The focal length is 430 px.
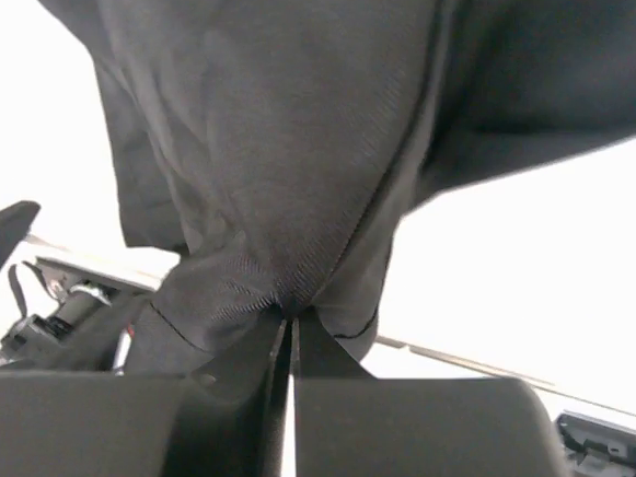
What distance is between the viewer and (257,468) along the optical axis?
62 millimetres

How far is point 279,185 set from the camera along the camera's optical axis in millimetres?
144

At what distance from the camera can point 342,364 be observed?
0.08m

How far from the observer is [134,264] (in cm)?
46.2

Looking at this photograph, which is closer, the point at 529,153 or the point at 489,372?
the point at 529,153

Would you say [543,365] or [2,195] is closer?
[543,365]

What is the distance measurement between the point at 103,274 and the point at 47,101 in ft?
0.72

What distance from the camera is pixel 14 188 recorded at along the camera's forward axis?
453 mm

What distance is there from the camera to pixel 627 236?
0.25 meters

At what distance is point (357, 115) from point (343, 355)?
3.49 inches

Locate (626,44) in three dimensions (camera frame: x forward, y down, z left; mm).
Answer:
(168, -75, -119)

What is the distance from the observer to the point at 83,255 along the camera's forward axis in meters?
0.49

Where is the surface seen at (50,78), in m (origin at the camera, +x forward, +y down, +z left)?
(0.333, -0.125, 0.209)

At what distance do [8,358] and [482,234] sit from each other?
1.481 feet

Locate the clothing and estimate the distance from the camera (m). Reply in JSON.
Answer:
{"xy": [280, 125], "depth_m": 0.151}

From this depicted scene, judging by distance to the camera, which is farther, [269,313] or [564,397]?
[564,397]

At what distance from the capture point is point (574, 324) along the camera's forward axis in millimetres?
299
